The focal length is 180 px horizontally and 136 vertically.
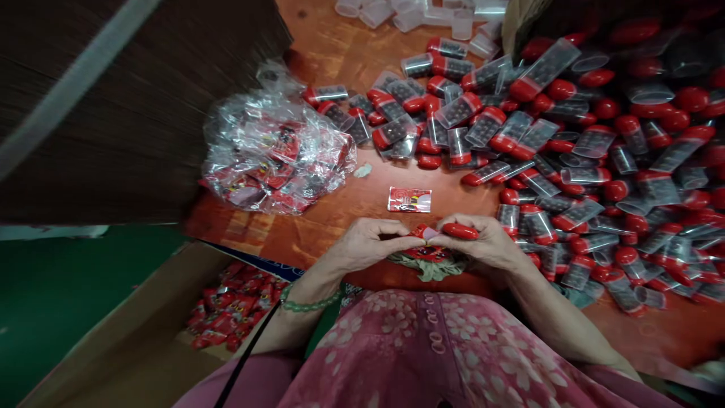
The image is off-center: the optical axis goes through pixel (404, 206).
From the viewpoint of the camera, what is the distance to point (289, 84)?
10.85 inches

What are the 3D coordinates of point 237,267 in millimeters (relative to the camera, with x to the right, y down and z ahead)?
(-521, 253, 570)

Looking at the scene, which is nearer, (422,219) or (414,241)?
(414,241)

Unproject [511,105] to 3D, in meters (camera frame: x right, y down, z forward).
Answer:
(0.147, -0.183, 0.252)

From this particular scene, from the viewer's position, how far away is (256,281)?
56.7 cm

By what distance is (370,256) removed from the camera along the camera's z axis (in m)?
0.189

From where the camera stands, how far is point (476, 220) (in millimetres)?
204

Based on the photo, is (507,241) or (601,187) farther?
(601,187)

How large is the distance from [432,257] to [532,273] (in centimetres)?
11.7

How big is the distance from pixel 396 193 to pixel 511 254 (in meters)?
0.194

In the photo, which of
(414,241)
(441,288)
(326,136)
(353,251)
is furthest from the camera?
(441,288)

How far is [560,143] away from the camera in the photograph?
0.276 meters

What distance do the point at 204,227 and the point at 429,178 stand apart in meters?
0.380

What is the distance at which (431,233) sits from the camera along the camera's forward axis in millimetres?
216

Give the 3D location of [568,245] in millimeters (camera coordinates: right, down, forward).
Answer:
(281, 91, 313)

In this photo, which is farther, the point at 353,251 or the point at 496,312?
the point at 496,312

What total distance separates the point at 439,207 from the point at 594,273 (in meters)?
0.287

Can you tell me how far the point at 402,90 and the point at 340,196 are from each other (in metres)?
0.244

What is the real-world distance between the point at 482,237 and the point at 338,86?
375 mm

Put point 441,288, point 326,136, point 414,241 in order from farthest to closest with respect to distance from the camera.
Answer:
1. point 441,288
2. point 326,136
3. point 414,241

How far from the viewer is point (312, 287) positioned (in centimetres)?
19.5

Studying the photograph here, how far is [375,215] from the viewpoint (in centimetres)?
30.6

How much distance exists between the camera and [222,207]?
0.289 metres
